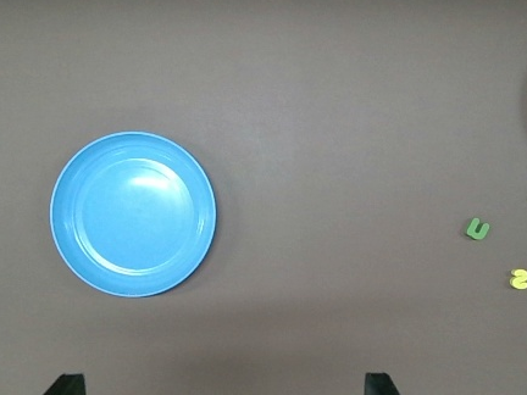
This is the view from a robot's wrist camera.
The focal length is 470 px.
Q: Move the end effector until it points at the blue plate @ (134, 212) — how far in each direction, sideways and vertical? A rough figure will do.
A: Left 14 centimetres and up 2 centimetres
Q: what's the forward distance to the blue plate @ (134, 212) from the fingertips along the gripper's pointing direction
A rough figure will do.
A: 42 centimetres
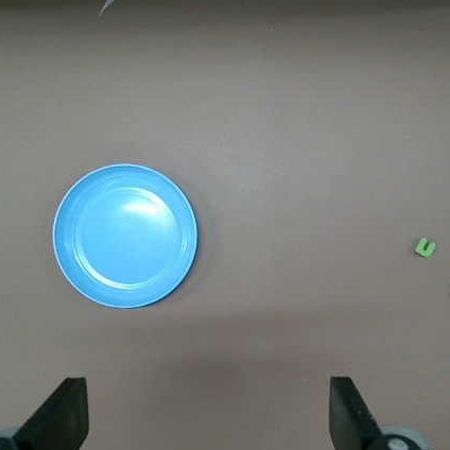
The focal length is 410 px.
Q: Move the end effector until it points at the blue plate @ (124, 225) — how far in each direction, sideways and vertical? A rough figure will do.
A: Left 15 centimetres and up 3 centimetres
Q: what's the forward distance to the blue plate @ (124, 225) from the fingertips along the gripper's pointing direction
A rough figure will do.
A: 42 centimetres
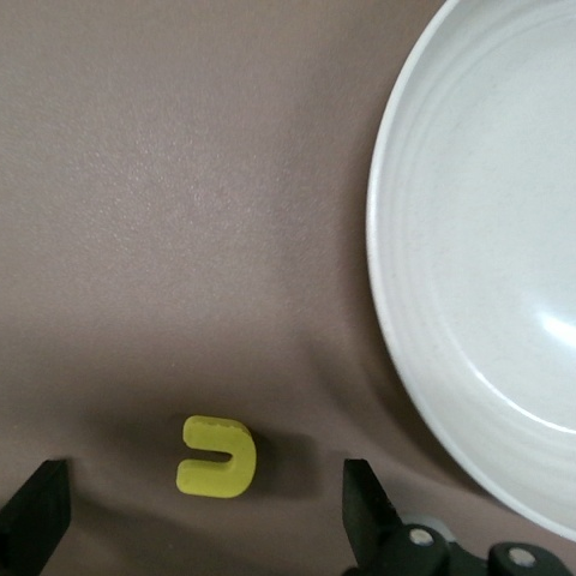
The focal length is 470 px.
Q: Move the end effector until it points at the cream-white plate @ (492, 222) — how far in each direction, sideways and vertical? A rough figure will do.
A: Right 10 centimetres and up 9 centimetres
